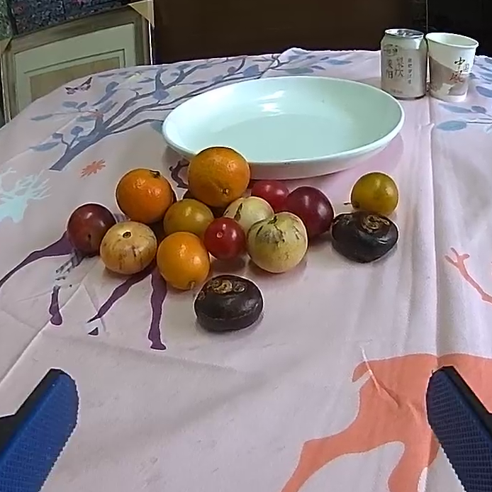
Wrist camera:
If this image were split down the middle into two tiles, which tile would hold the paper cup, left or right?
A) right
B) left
A
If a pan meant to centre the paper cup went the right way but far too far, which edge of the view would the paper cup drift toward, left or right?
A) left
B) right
A
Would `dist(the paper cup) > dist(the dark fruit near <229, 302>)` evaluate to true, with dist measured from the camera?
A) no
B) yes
B
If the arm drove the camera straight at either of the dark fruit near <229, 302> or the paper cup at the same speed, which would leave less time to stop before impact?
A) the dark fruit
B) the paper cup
A
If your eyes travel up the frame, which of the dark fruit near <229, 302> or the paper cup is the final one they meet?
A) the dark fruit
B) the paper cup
B
